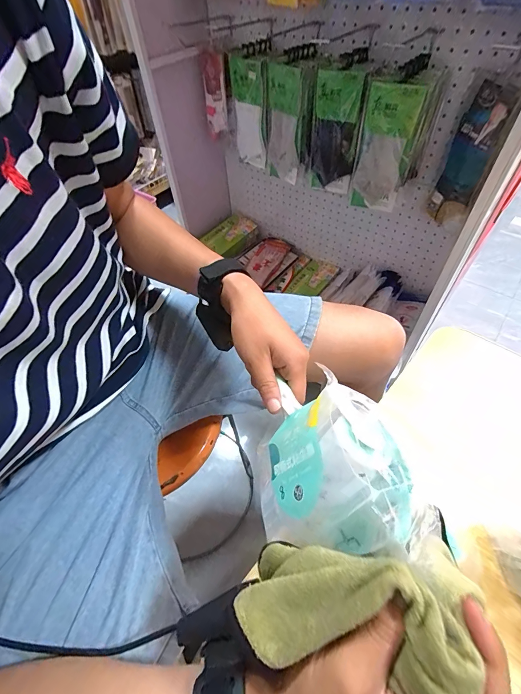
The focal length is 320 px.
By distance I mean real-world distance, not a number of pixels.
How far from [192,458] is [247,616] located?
34.2cm

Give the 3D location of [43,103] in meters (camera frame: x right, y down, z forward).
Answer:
(-0.155, -0.174, 0.231)

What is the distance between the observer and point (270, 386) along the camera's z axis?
1.014 ft

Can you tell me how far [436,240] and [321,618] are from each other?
900 mm

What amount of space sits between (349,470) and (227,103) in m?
0.996

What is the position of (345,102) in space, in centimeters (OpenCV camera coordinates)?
(17.7, -50.9, 67.3)

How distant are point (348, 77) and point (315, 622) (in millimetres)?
845

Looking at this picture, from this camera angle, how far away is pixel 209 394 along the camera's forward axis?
48.1cm

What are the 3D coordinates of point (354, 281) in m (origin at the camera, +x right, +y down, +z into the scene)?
(0.289, -0.201, 0.994)

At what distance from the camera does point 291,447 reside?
0.848ft

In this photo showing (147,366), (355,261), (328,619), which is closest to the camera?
(328,619)

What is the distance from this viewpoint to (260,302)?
0.336 metres

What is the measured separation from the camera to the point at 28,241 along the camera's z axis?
0.241 meters

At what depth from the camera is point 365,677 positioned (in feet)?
0.555

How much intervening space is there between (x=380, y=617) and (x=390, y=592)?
2.2cm

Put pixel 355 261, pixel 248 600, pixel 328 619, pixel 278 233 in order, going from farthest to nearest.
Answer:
pixel 278 233 → pixel 355 261 → pixel 248 600 → pixel 328 619

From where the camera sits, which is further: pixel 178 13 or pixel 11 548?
pixel 178 13

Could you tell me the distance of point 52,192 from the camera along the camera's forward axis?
24.3 cm

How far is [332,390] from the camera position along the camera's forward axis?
261mm

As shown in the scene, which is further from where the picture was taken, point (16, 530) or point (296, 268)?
point (296, 268)

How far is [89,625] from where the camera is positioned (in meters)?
0.289

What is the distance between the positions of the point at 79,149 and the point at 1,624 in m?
0.421

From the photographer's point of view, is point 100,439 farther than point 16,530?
Yes
